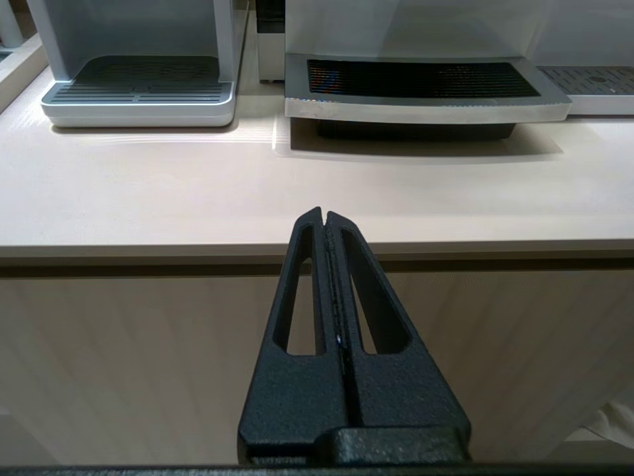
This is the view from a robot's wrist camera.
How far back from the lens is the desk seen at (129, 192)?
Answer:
40.7 centimeters
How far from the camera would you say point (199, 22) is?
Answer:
55.2 centimeters
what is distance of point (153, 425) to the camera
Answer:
58.3 centimeters
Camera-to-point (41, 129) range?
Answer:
48.4 centimeters
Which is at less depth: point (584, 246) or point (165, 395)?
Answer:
point (584, 246)
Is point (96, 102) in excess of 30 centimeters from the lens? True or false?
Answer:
true
